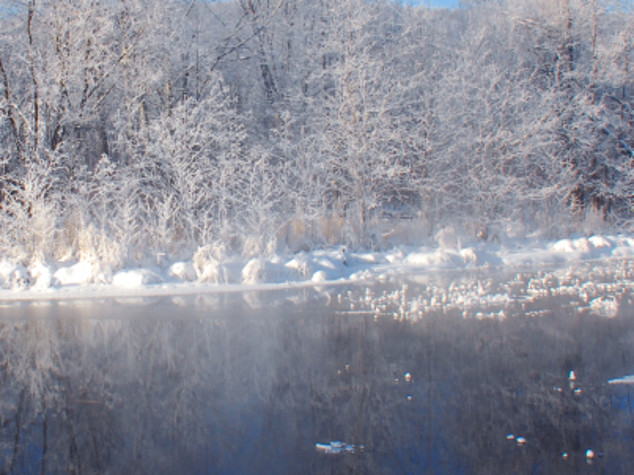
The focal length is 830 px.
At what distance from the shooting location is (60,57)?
1596 cm

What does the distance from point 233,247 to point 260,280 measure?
211 cm

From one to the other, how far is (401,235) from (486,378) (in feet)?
37.3

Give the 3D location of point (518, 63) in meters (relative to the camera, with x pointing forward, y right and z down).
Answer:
(22.95, 5.19, -4.64)

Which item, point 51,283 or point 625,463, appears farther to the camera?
point 51,283

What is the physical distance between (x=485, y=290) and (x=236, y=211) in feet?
16.4

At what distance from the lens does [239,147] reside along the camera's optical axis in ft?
58.0

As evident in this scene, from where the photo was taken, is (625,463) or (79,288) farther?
(79,288)

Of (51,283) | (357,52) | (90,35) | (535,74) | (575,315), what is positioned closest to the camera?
(575,315)

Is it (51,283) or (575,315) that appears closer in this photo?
(575,315)

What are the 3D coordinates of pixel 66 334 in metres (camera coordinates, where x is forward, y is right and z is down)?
(8.78, -2.71, 1.05)

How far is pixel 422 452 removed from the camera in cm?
542

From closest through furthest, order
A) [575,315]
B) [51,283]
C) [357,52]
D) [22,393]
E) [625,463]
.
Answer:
1. [625,463]
2. [22,393]
3. [575,315]
4. [51,283]
5. [357,52]

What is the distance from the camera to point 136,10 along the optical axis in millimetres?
17162

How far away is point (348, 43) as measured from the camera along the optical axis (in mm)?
19483

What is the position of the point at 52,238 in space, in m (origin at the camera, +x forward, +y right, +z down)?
(13.77, -4.53, 0.02)

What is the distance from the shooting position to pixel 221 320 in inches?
384

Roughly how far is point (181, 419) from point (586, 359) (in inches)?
152

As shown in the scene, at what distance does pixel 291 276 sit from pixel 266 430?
785 cm

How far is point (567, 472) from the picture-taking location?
17.0 ft

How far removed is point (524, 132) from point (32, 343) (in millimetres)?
15595

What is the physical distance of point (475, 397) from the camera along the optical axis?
21.8ft

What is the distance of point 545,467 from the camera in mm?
5224
